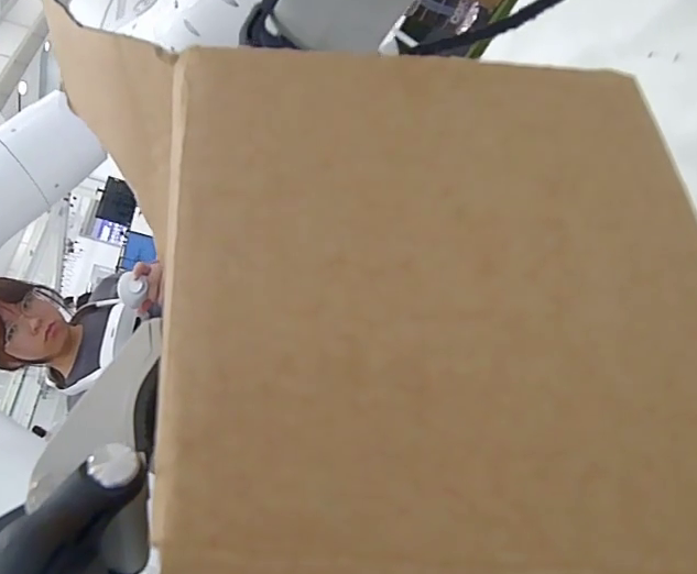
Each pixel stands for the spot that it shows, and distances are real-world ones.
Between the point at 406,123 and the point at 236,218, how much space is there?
34 mm

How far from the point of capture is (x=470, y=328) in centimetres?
7.4

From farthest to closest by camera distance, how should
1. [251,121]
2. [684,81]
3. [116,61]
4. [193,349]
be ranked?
[684,81], [116,61], [251,121], [193,349]

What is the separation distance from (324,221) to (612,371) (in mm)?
42

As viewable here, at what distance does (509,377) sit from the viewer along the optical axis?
0.237 ft

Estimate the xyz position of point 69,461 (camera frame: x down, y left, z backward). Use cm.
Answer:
(2.9, 4.6, -7.8)

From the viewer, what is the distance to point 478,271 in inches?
3.12

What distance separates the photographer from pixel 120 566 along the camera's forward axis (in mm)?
68

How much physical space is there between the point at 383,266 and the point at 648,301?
3.6cm

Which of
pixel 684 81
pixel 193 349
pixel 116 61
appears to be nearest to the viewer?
pixel 193 349

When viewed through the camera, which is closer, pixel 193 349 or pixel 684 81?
pixel 193 349

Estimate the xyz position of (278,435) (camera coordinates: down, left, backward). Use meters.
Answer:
(0.017, 0.008, -0.060)

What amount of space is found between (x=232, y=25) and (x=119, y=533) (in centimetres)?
36.5

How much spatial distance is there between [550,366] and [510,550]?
0.079 ft

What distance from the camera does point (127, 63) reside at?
0.345 feet

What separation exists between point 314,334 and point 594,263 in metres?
0.04

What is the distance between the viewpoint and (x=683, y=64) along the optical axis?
15.05 inches

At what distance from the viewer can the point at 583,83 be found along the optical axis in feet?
0.33

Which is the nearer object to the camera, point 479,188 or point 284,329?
point 284,329

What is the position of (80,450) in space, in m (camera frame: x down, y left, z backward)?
(0.028, 0.045, -0.079)

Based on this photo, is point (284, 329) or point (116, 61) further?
point (116, 61)

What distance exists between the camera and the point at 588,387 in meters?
0.07

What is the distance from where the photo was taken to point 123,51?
0.345 feet
